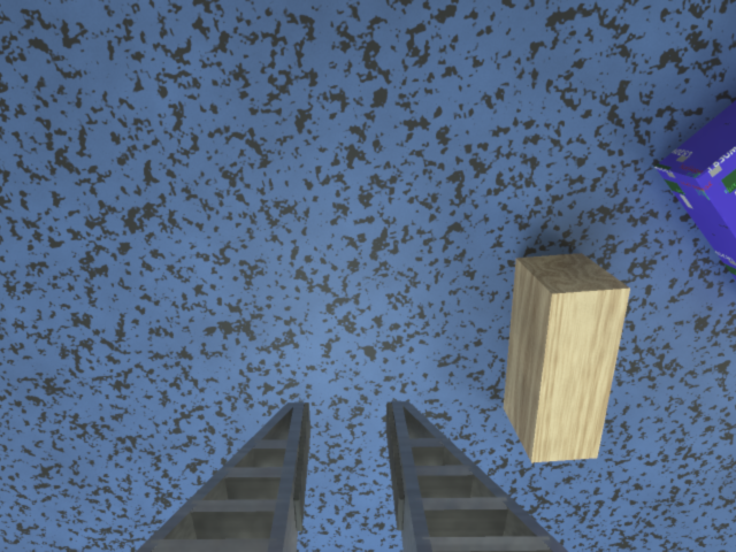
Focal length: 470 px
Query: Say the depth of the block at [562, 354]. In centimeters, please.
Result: 24.8 cm
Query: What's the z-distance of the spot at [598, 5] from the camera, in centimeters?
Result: 22.7 cm
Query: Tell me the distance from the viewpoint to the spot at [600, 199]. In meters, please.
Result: 0.266 m
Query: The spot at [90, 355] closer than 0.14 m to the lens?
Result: no
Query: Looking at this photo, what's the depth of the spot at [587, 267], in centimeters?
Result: 26.0 cm
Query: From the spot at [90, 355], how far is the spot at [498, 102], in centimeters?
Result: 27.7 cm
